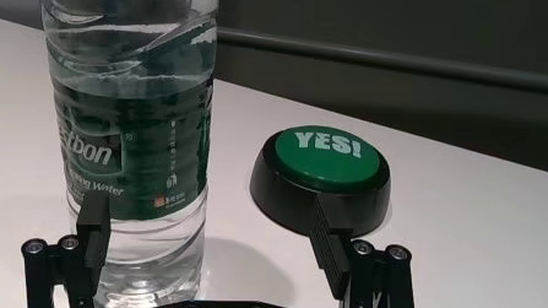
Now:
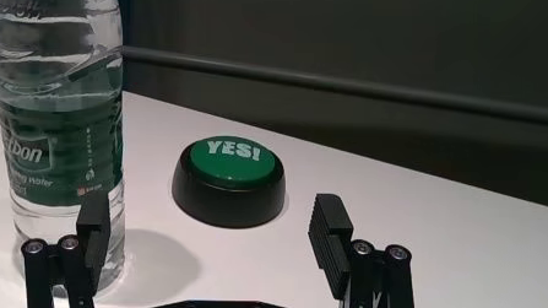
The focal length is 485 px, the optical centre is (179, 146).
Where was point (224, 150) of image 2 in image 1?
[318, 143]
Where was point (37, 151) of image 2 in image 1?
[105, 150]
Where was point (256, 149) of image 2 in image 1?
[356, 143]
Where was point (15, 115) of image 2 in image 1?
[77, 103]
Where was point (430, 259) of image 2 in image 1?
out of view
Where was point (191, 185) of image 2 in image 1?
[277, 185]
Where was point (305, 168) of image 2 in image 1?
[403, 163]
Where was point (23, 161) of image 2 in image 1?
[87, 162]
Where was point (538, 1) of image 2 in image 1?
out of view
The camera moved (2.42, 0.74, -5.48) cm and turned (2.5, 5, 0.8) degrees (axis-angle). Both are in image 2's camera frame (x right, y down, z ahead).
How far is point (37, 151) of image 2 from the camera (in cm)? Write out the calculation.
In image 1: (105, 150)
Lens distortion: small
Corrected for the turn = (105, 150) rotated by (-2.5, -5, -0.8) degrees = (61, 173)
Disparity in x = 61 - 37 = 24 px
Pixels from centre = 61 - 179 = -118 px
Depth = (focal length * move right - pixels from centre * move ahead) / disparity = (485 * 2.42 - (-118) * (-5.48)) / 24 = (1173.7 - 646.64) / 24 = 527.06 / 24 = 22.0 cm
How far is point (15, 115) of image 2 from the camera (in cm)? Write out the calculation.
In image 1: (77, 103)
Lens distortion: small
Corrected for the turn = (77, 103) rotated by (-2.5, -5, -0.8) degrees = (32, 125)
Disparity in x = 32 - 15 = 17 px
Pixels from centre = 32 - 179 = -147 px
Depth = (focal length * move right - pixels from centre * move ahead) / disparity = (485 * 2.42 - (-147) * (-5.48)) / 17 = (1173.7 - 805.56) / 17 = 368.14 / 17 = 21.7 cm
